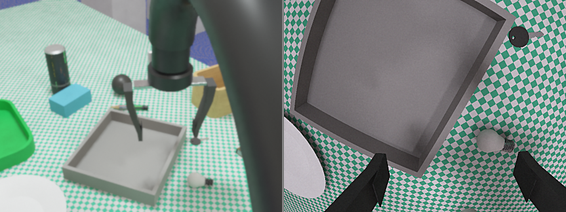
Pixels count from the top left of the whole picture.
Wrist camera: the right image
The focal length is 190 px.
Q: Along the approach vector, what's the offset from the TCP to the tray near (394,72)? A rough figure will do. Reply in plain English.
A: In the gripper's forward direction, the gap from the tips to the tray near (394,72) measures 10 cm.
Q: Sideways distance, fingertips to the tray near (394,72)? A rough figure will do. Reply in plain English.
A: The left/right gap between the gripper fingers and the tray near (394,72) measures 6 cm left.
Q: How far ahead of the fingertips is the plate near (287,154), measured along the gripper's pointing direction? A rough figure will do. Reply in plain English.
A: Depth-wise, along the approach, the plate near (287,154) lies in front of the fingers by 10 cm.
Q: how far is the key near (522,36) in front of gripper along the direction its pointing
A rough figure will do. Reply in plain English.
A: The along-axis distance from the fingertips to the key near (522,36) works out to 10 cm.
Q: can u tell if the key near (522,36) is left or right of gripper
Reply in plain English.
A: From the hand's current position, the key near (522,36) is to the right.
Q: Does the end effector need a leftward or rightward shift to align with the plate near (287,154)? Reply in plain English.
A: The side of the gripper that the plate near (287,154) is on is the left.
